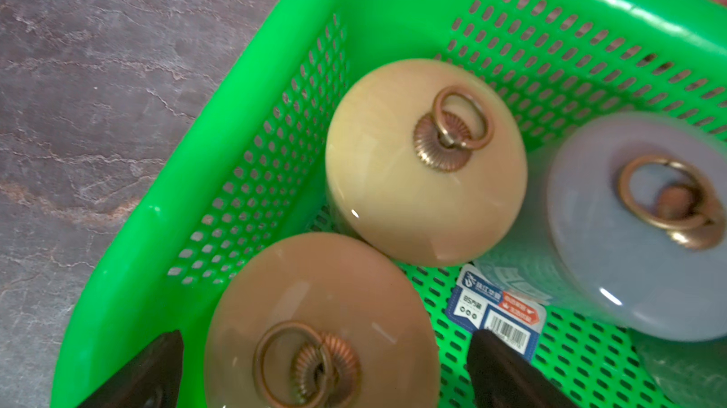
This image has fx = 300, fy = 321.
Prompt: Lateral shift needed to align the end effector with the grey canister seen at (x=629, y=244)? Report lengths in cm.
Response: right 10.7

Prompt: How far is the green basket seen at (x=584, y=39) in front of your fingers, counting only the gripper's forward direction? Report lengths in cm.
Response: 9.2

Prompt: Could you tell me the side and height adjustment to line the gripper up with the green basket? Report lengths in cm.
Response: right 12.3, then up 7.9

Prompt: Tell me the along-axis distance from the gripper's tips to the grey canister seen at (x=629, y=244). Report lengths in cm.
Response: 2.2

Prompt: Tell me whether the grey canister seen at (x=629, y=244) is above or below the gripper axis in the wrist view, and how far. Report lengths in cm.
Response: up 2.2

